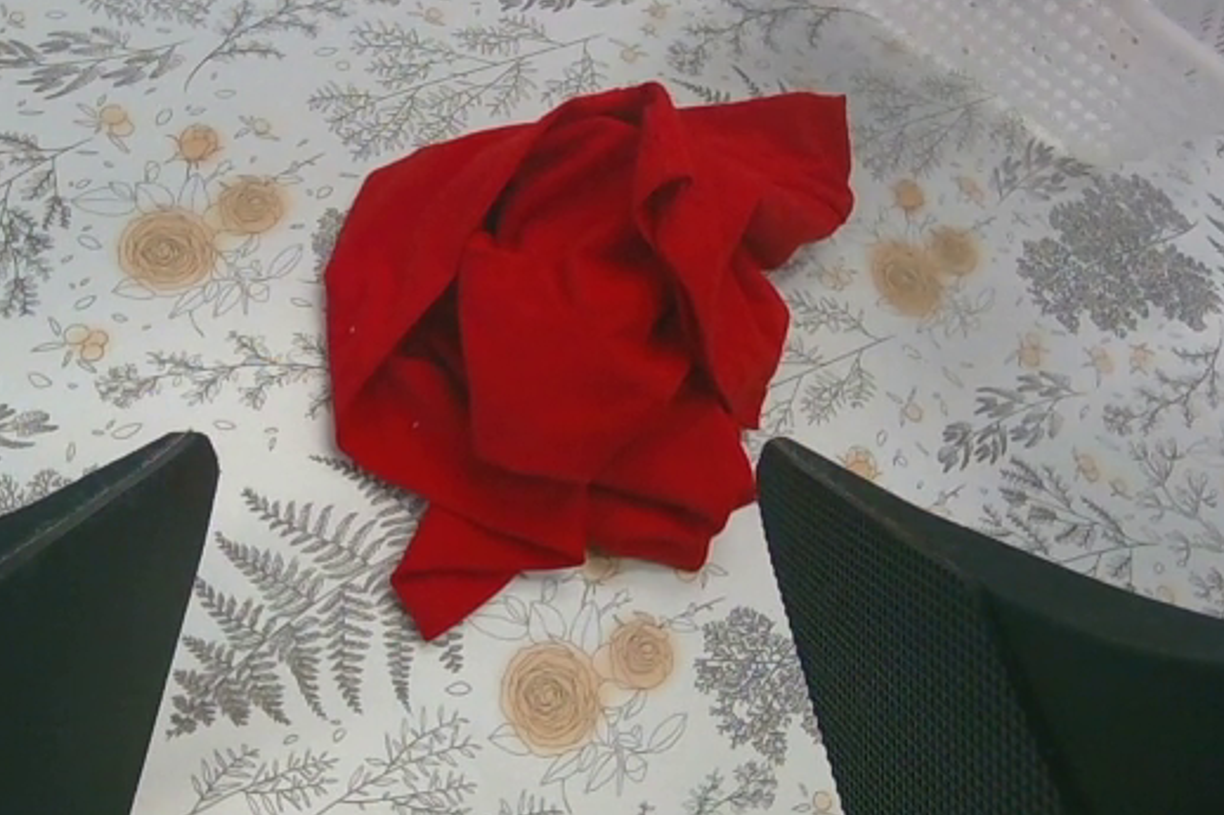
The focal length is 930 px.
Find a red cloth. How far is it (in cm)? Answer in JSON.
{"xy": [561, 320], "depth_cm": 33.5}
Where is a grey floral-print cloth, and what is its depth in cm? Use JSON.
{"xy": [98, 31], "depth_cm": 42.3}
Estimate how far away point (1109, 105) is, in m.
0.516
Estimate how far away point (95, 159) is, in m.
0.397
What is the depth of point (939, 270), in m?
0.493
